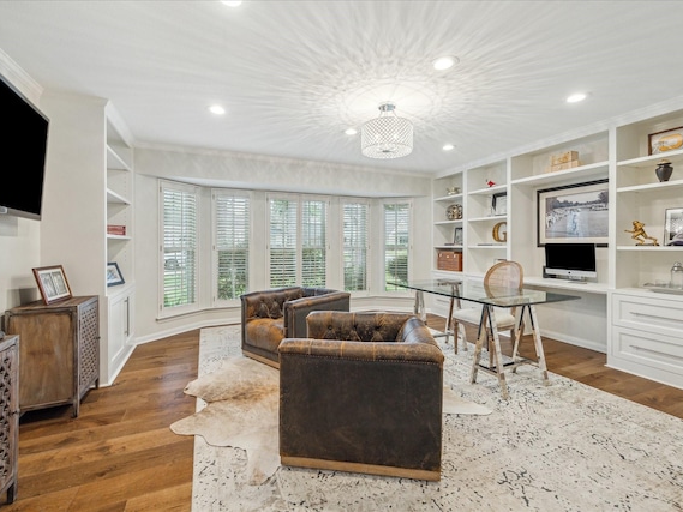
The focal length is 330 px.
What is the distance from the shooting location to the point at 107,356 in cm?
293

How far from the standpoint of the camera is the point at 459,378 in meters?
3.21

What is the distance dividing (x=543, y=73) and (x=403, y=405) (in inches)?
103

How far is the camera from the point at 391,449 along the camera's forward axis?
1770 millimetres

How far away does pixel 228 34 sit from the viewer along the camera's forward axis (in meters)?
2.00

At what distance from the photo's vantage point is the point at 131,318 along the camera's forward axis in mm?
3959

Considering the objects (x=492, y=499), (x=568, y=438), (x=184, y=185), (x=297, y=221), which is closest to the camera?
(x=492, y=499)

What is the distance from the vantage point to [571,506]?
1.67m

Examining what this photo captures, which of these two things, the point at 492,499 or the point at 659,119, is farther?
the point at 659,119

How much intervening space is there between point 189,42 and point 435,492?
300 cm

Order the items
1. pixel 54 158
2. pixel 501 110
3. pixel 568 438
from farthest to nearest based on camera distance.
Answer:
pixel 501 110 > pixel 54 158 > pixel 568 438

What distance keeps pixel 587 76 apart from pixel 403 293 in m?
4.41

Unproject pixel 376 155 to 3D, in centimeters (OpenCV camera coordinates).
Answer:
(31, -91, 300)

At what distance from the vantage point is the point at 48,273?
2.50m

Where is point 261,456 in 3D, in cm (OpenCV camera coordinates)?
(-49, 121, 196)

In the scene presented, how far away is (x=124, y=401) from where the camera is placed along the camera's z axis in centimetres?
265

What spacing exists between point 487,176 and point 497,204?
67cm

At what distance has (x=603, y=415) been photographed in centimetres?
257

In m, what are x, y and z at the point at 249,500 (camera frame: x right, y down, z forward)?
(-0.47, 1.24, 1.64)

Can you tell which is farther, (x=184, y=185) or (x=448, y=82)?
(x=184, y=185)

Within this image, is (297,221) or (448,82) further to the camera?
(297,221)

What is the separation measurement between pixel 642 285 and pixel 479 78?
299cm

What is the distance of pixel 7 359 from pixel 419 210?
590cm
